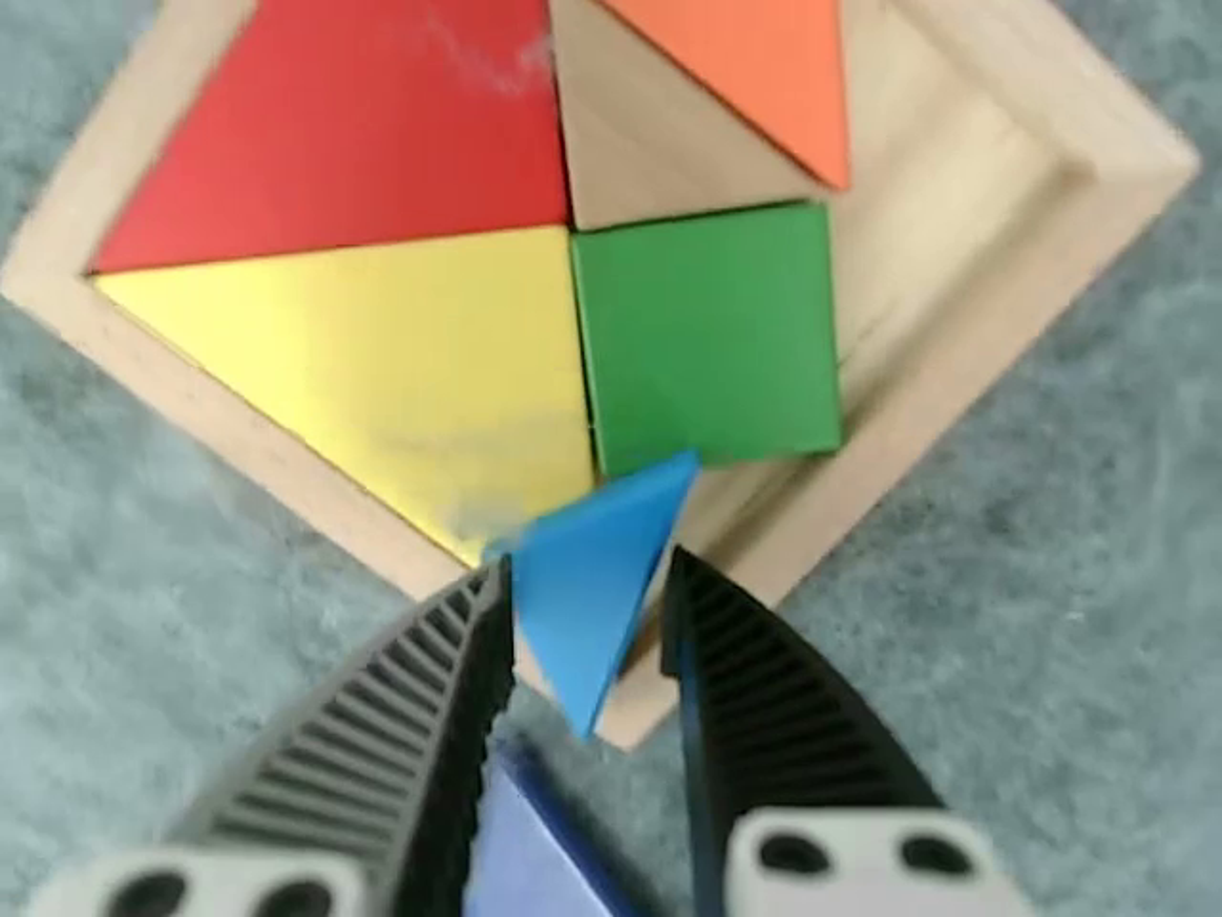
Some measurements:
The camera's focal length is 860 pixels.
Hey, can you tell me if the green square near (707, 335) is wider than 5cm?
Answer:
no
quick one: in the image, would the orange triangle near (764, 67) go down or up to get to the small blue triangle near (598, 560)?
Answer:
down
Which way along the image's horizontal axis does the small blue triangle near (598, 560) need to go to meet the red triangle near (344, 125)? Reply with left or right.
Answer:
left
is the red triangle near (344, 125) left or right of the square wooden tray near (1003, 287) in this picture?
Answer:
left
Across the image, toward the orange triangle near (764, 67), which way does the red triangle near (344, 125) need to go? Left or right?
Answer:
right
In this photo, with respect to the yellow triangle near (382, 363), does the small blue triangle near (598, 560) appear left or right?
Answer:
right
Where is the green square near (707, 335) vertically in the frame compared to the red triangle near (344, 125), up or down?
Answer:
down
